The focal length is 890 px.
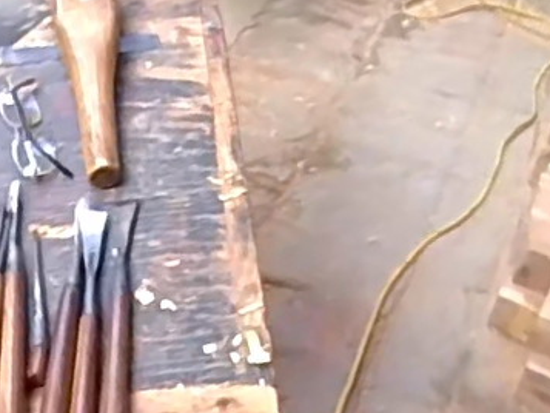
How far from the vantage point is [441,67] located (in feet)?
5.625

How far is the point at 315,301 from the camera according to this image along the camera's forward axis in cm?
130.3

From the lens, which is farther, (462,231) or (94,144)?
(462,231)

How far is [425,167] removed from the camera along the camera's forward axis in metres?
1.476

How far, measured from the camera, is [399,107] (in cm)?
160.0

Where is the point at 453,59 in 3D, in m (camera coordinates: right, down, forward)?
(0.341, -0.281, 1.734)

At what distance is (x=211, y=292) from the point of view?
2.102 ft

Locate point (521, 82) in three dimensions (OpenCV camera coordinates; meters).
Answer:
(0.462, -0.232, 1.708)

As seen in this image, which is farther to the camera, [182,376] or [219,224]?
[219,224]

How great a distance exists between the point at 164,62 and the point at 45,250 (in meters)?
0.260

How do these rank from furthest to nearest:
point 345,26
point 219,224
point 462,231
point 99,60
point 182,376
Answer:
point 345,26 > point 462,231 > point 99,60 > point 219,224 > point 182,376

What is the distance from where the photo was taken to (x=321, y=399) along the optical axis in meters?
1.145

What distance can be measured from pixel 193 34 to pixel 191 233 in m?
0.272

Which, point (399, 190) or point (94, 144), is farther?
point (399, 190)

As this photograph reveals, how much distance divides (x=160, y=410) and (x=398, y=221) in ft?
2.840

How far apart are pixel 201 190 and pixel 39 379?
0.221 meters

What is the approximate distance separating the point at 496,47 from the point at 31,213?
1308 millimetres

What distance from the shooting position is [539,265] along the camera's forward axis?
117.7 centimetres

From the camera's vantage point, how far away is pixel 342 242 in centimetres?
134.2

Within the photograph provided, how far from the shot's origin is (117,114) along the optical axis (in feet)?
2.536

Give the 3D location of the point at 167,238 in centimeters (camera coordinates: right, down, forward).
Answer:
(-8.3, 2.4, 67.6)

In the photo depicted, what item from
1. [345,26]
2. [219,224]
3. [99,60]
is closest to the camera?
[219,224]

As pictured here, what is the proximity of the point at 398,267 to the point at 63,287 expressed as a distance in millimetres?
766
